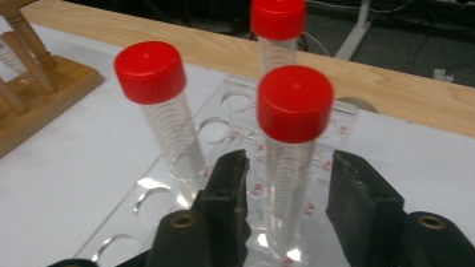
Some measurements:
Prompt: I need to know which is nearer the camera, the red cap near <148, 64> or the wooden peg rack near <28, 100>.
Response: the red cap

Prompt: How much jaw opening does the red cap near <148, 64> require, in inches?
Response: 0.8 in

